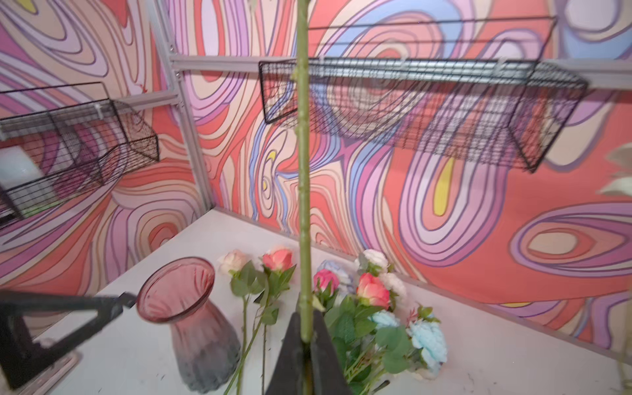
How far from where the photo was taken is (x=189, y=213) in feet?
2.70

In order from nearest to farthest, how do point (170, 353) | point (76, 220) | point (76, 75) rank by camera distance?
point (170, 353), point (76, 75), point (76, 220)

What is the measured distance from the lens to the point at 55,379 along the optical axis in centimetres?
39.4

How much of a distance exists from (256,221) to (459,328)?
62.1 cm

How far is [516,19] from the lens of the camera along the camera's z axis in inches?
12.78

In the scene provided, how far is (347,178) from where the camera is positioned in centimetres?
56.8

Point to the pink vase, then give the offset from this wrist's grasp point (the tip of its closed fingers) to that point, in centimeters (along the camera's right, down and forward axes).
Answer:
[191, 325], offset (-15.6, 11.9, 21.7)

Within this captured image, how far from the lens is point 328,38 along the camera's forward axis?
452mm

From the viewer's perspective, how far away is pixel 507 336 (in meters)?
0.46

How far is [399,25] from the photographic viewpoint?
15.40 inches

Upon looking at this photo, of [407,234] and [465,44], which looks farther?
[407,234]

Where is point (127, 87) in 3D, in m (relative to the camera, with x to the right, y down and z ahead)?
(-0.454, -0.265, 0.571)

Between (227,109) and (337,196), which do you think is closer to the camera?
(337,196)

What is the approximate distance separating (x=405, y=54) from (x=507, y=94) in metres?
0.18

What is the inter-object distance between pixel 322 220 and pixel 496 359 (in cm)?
45.5

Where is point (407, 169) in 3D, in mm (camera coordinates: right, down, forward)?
(231, -57, 490)

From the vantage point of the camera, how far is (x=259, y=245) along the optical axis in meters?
0.68

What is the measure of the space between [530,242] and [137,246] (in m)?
0.99
